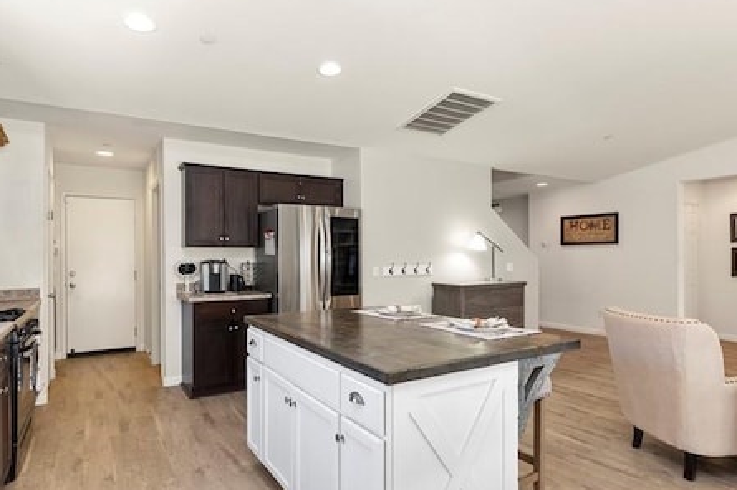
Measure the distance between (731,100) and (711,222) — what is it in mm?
3010

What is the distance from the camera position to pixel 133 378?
4.94 meters

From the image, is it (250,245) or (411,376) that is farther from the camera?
(250,245)

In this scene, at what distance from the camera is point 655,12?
115 inches

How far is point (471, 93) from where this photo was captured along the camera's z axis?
12.9 ft

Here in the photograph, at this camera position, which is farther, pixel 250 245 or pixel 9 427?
pixel 250 245

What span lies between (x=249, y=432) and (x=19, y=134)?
324cm

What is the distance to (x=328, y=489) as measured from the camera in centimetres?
193

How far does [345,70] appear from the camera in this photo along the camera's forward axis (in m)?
3.42

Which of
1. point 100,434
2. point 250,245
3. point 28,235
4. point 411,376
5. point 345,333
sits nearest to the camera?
point 411,376

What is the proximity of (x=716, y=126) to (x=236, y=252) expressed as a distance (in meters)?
5.46

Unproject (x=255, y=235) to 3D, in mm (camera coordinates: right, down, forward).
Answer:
(-1152, -90, 4952)

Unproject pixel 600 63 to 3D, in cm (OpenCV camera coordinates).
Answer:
(174, -136, 355)

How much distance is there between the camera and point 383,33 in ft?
9.78

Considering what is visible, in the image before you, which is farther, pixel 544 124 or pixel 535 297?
pixel 535 297

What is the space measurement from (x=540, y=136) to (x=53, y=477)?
4.99 m

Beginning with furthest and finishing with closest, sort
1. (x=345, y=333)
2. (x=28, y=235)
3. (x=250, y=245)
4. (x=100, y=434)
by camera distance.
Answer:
1. (x=250, y=245)
2. (x=28, y=235)
3. (x=100, y=434)
4. (x=345, y=333)

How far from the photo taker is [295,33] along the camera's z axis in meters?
2.91

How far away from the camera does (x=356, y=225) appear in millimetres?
5054

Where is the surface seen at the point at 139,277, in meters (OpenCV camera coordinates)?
(-2.93, 0.42, 6.23)

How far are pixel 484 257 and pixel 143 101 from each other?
4169mm

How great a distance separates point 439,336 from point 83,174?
18.0 ft

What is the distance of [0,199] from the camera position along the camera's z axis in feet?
13.2
